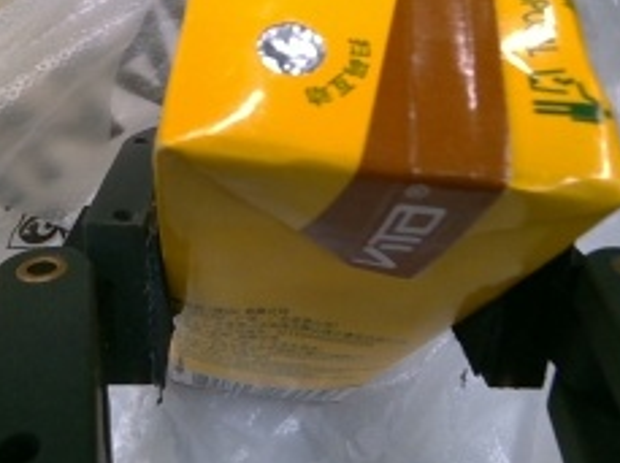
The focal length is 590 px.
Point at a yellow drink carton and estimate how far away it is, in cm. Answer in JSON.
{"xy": [372, 82], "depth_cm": 5.8}
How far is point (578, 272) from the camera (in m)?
0.07
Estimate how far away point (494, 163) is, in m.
0.06
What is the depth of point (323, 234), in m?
0.06
